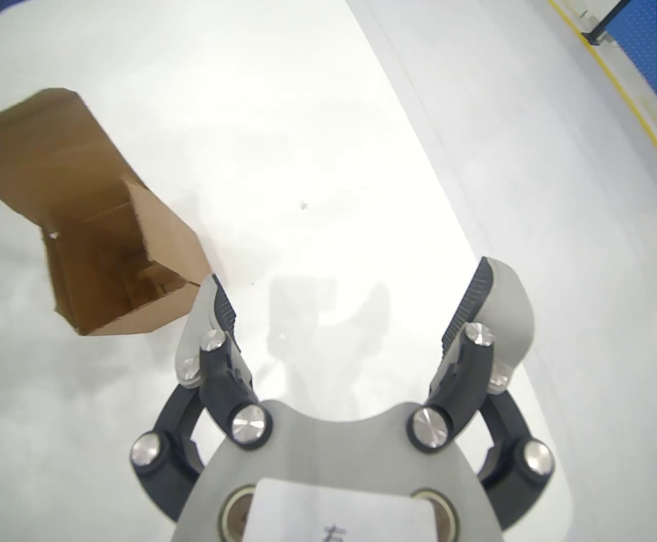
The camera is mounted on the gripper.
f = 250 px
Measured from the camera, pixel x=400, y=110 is 0.35 m away.
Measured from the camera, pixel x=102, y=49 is 0.30 m away.
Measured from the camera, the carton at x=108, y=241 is 0.20 m away.
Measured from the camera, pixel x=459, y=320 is 0.09 m away.
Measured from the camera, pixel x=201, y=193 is 0.27 m away.
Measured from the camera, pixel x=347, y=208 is 0.30 m away.
